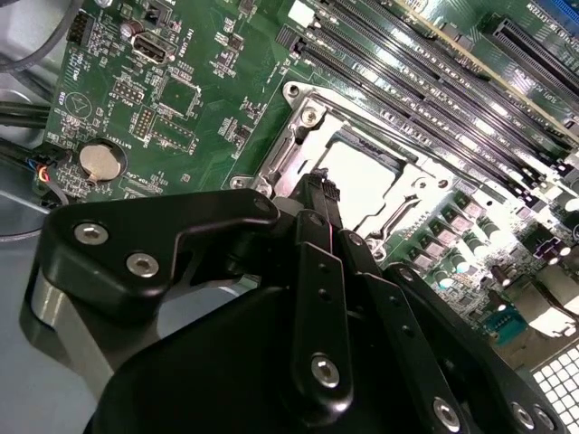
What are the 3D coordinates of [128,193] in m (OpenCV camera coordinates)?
(-0.087, -0.011, 0.195)

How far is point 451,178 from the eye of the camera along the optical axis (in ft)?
0.625

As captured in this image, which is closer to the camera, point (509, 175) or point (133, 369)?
point (133, 369)

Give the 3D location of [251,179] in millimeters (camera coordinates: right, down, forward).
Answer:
(-19, -18, 189)

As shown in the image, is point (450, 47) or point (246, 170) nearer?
point (450, 47)

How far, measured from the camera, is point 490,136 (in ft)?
0.579

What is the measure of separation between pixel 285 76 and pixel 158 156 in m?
0.076

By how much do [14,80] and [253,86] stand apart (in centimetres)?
12.3

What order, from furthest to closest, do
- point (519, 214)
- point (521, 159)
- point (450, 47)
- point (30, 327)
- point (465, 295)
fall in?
point (465, 295), point (519, 214), point (521, 159), point (450, 47), point (30, 327)

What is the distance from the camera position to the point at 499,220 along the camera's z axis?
205 millimetres

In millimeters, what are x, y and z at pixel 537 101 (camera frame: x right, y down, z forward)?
(120, -54, 170)

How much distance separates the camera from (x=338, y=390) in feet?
0.205

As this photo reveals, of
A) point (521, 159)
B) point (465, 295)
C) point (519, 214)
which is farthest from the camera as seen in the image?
point (465, 295)

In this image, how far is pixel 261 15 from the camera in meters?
0.151

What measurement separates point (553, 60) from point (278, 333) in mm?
166

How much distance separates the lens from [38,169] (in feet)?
0.543

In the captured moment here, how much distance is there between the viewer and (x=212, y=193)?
0.349ft

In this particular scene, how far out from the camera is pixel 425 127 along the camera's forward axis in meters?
0.175

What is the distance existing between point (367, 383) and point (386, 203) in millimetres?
129

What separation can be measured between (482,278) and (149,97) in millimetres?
221

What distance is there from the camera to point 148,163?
185mm

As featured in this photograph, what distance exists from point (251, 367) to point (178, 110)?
5.44 inches
